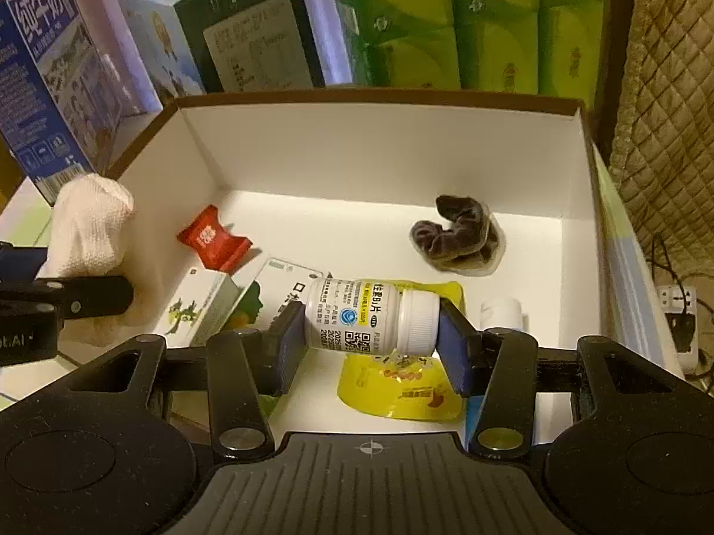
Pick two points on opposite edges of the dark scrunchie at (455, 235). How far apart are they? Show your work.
Actual span ≈ 6.0 cm
Edges: (435, 269), (487, 210)
Span in the image = √((487 - 435)² + (269 - 210)²) = 79 px
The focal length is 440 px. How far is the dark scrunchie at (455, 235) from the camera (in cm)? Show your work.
Depth = focal length × actual span / span in the image = 440 × 6.0 / 79 = 33.4 cm
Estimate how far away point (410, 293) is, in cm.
13.9
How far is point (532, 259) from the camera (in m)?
0.321
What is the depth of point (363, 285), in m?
0.140
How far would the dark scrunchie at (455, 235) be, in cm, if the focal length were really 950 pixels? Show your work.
Depth = focal length × actual span / span in the image = 950 × 6.0 / 79 = 72.2 cm
